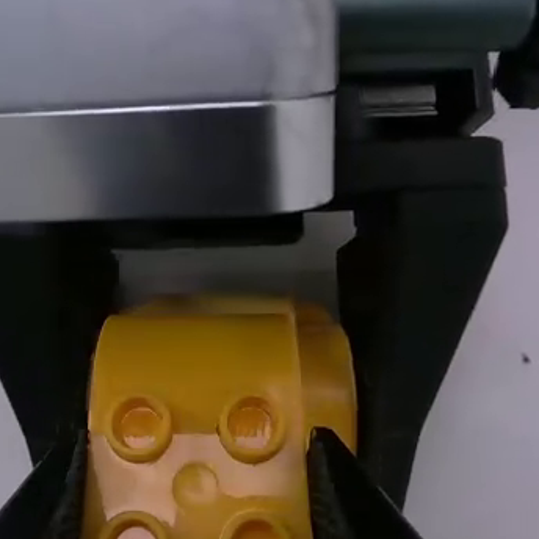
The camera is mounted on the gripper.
- What planar move lines the claw up with the paler yellow block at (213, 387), no forward motion? In cm, please.
- right by 0.2 cm and up by 1.2 cm
- Report the depth value at the paler yellow block. In cm, please.
- 9.3 cm
